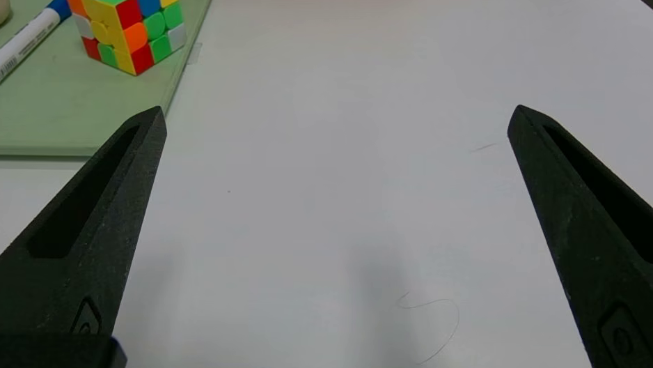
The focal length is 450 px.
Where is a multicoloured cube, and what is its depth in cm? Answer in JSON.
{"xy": [124, 3], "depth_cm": 29.2}
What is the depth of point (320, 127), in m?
0.286
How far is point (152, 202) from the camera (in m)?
0.239
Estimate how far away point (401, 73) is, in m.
0.330
